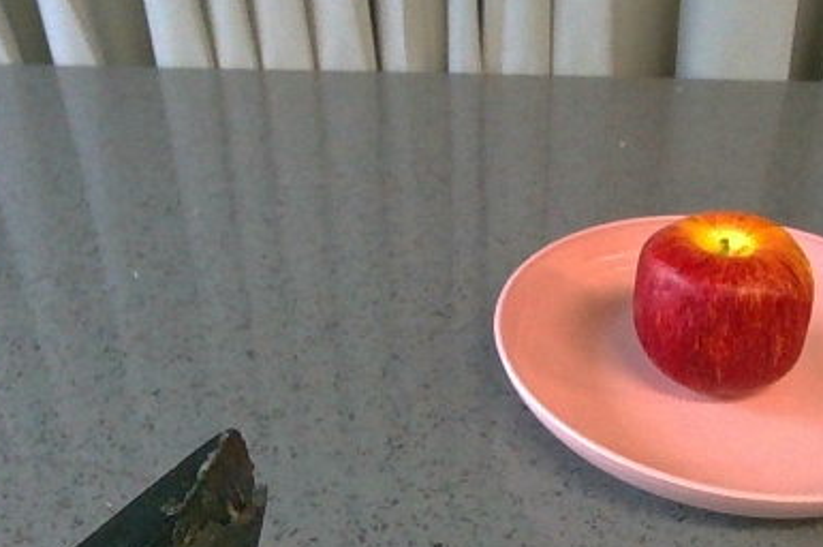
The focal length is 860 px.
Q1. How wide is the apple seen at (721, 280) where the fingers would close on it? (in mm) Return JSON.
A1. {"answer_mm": 66}

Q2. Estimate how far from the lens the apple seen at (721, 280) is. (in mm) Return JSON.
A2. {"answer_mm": 305}

